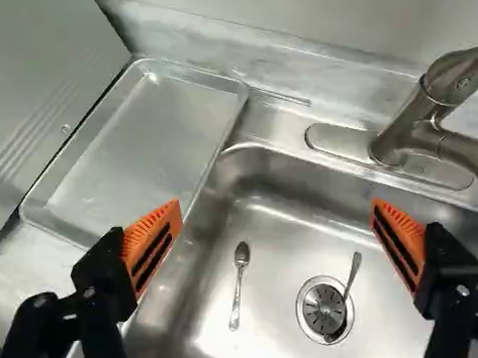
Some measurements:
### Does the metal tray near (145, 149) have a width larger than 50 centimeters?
no

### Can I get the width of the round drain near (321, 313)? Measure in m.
0.110 meters

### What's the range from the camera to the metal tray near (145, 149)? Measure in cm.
38.5 centimeters

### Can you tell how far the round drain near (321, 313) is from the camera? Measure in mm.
464 millimeters

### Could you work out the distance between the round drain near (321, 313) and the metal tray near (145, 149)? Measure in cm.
44.3 centimeters

